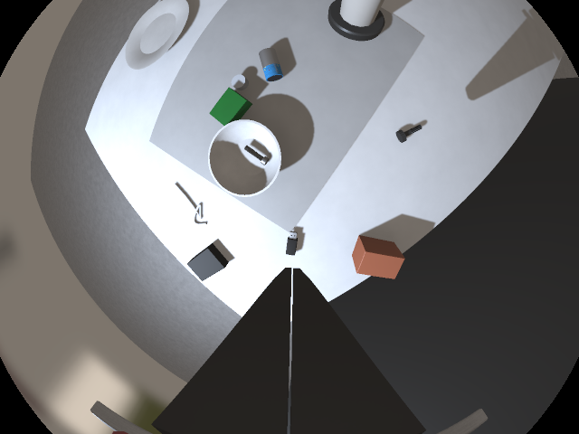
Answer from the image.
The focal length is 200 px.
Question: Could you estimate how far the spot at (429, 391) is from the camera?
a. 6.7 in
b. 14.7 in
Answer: a.

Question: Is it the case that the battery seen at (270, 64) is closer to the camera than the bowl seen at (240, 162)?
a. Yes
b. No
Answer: a.

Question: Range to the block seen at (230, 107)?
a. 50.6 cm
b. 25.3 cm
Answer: b.

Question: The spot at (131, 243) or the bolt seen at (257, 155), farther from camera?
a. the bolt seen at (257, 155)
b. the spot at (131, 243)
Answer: b.

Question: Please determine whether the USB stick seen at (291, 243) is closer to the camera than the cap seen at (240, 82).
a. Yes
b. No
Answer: b.

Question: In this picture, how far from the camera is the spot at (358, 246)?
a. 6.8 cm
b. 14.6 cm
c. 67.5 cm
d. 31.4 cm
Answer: d.

